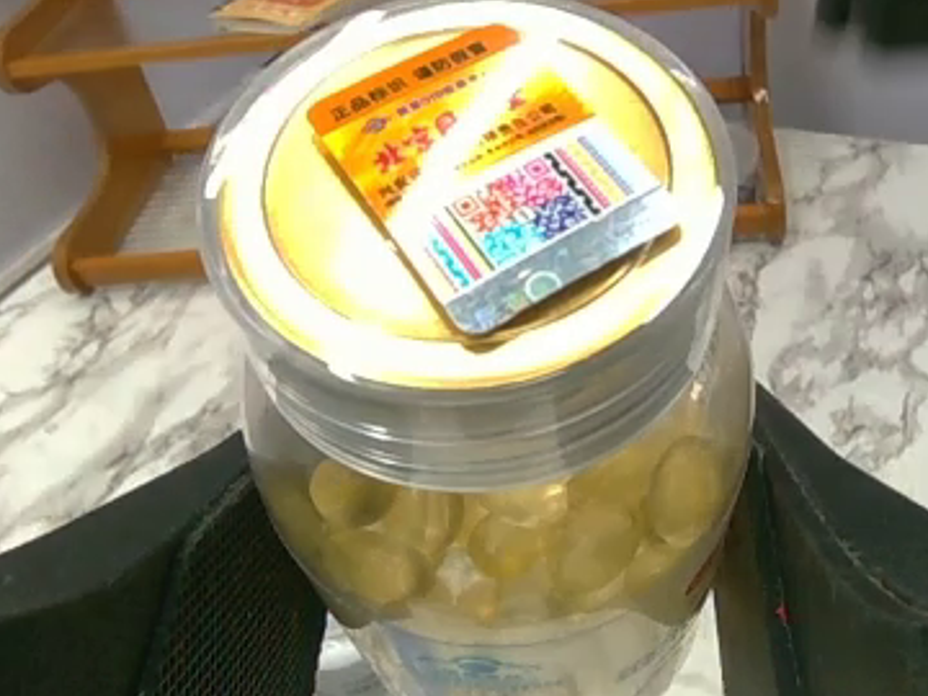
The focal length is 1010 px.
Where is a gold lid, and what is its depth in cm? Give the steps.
Location: (318, 271)
Edges: (218, 211), (717, 174)
Size in pixels = √((717 - 218)² + (211 - 174)²) = 500 px
Real size ≈ 3.5 cm
Depth = focal length · real size / size in pixels = 1010 · 3.5 / 500 = 7.1 cm
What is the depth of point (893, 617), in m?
0.063
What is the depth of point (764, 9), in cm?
59.0
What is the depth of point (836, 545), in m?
0.083
